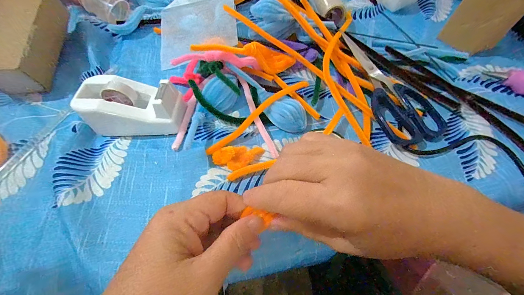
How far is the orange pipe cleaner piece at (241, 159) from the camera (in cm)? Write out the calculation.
Edge pixels: (211, 155), (262, 155)
Actual span across the view ≈ 5.2 cm
Span in pixels = 262 - 211 = 51 px
Focal length ≈ 230 px
Depth = focal length × actual span / span in pixels = 230 × 5.2 / 51 = 23.5 cm
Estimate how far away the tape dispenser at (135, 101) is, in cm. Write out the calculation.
Edge pixels: (70, 105), (186, 105)
Actual span across the view ≈ 12.7 cm
Span in pixels = 186 - 70 = 116 px
Depth = focal length × actual span / span in pixels = 230 × 12.7 / 116 = 25.2 cm
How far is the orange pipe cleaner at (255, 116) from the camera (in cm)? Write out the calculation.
Edge pixels: (206, 152), (301, 82)
Actual span across the view ≈ 13.4 cm
Span in pixels = √((301 - 206)² + (152 - 82)²) = 118 px
Depth = focal length × actual span / span in pixels = 230 × 13.4 / 118 = 26.1 cm
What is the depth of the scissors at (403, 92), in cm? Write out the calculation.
Edge pixels: (342, 34), (443, 135)
Actual span across the view ≈ 17.4 cm
Span in pixels = √((443 - 342)² + (135 - 34)²) = 143 px
Depth = focal length × actual span / span in pixels = 230 × 17.4 / 143 = 28.0 cm
